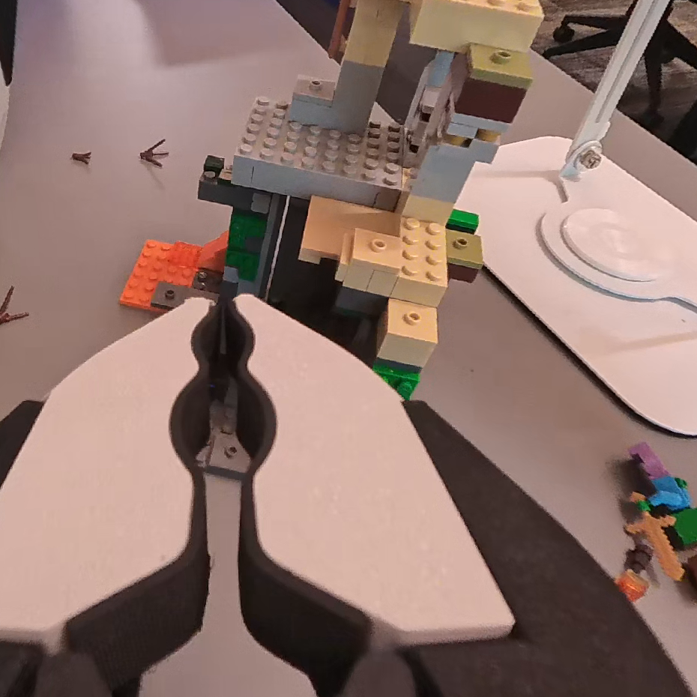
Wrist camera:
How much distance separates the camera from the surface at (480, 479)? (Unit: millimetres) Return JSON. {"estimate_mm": 88}
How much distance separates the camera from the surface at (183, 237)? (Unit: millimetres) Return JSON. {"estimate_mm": 329}
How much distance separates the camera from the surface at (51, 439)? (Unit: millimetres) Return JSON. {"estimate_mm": 81}
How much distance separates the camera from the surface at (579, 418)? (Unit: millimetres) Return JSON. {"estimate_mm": 315}
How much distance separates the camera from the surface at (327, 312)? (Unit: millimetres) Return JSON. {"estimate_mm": 304}
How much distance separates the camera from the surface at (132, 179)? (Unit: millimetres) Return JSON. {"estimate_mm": 352}
